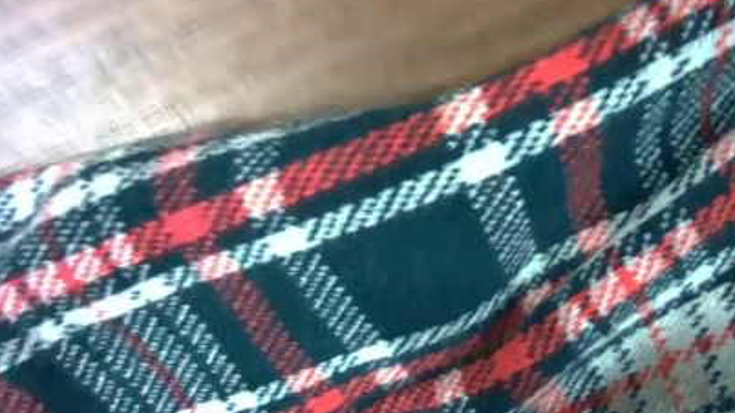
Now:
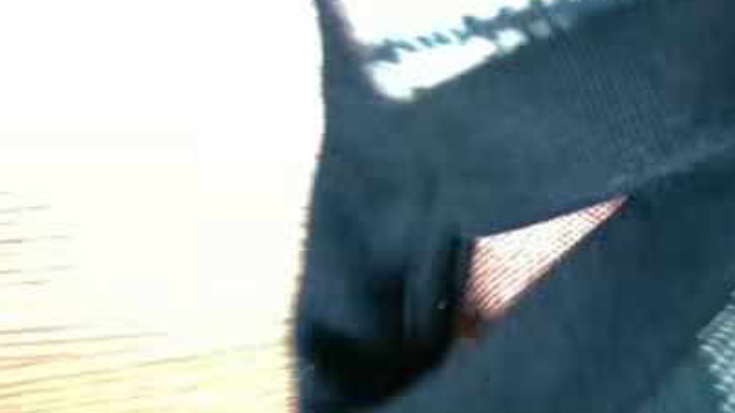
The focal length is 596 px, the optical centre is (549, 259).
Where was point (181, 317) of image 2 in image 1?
out of view
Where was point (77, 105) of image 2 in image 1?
out of view
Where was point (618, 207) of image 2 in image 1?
out of view
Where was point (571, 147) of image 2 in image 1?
out of view
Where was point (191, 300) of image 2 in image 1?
out of view
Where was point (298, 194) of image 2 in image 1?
out of view
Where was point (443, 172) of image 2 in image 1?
out of view
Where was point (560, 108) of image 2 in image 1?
out of view
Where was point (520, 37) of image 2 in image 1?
out of view
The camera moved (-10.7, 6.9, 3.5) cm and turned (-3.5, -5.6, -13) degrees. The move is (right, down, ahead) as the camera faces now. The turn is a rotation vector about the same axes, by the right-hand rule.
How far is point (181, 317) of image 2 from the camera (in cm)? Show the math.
Match in image 1: out of view, so can't triangulate
Estimated depth ≈ 11.0 cm
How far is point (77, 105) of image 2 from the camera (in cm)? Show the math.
Match in image 1: out of view, so can't triangulate
Estimated depth ≈ 9.7 cm
